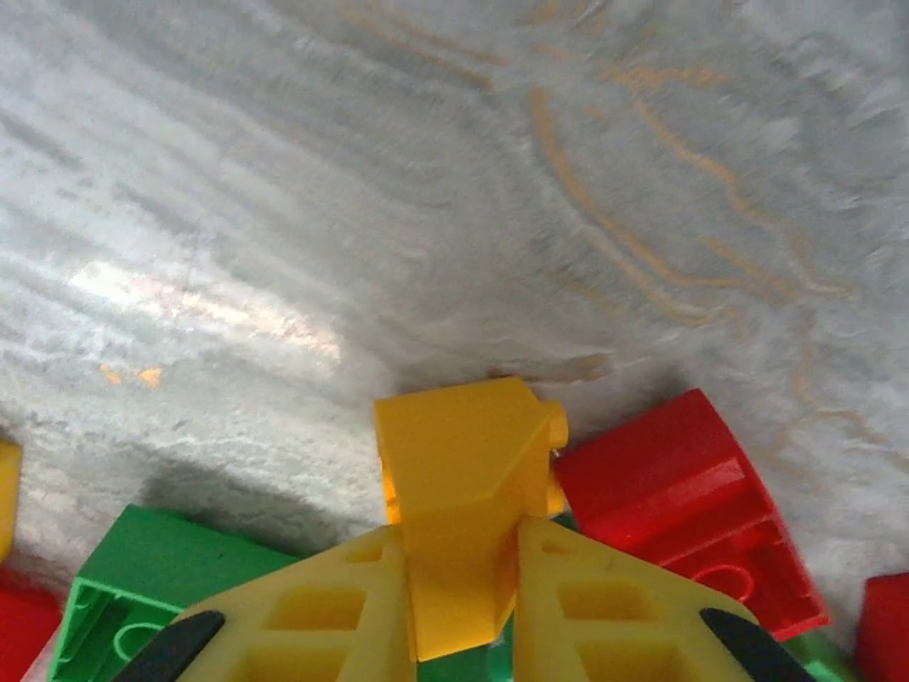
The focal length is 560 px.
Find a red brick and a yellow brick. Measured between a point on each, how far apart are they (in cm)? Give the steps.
Red brick: at (682, 499), depth ≈ 9.7 cm
Yellow brick: at (458, 455), depth ≈ 9.0 cm
Offset in the image plane ≈ 4.1 cm
Depth offset = 9.7 - 9.0 = 0.7 cm
Distance = √(offset in the image plane² + depth offset²) = √(4.1² + 0.7²) = 4.2 cm
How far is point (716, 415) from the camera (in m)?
0.099
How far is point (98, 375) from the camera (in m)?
0.106
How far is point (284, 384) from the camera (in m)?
0.108
